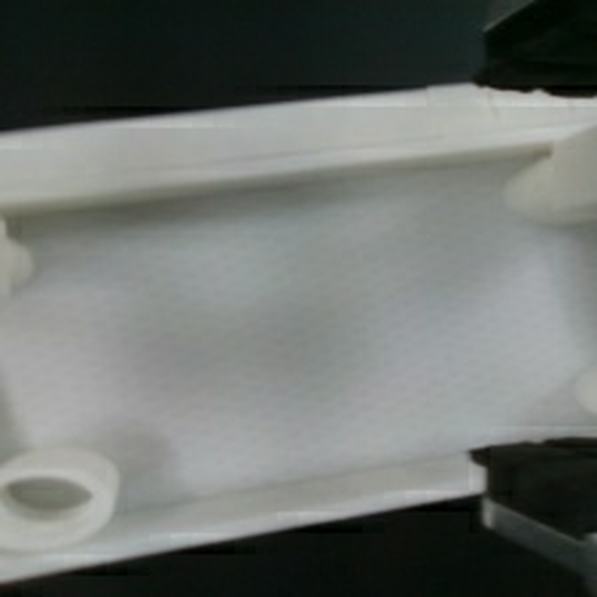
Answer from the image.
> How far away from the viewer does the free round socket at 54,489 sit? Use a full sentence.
The z-distance from the camera to the free round socket at 54,489 is 18.6 cm.
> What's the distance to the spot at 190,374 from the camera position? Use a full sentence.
The distance between the lens and the spot at 190,374 is 19.6 cm.
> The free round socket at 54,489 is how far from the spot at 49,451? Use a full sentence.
Measured in 3D, the distance from the spot at 49,451 to the free round socket at 54,489 is 1.7 cm.
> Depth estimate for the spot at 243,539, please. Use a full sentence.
The photo places the spot at 243,539 at a depth of 19.9 cm.
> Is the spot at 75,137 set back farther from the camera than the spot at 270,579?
nope
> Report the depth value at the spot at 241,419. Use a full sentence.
The range from the camera to the spot at 241,419 is 19.8 cm.
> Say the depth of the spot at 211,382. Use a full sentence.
In this image, the depth of the spot at 211,382 is roughly 19.7 cm.
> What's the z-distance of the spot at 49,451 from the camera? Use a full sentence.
The camera is separated from the spot at 49,451 by 18.5 cm.
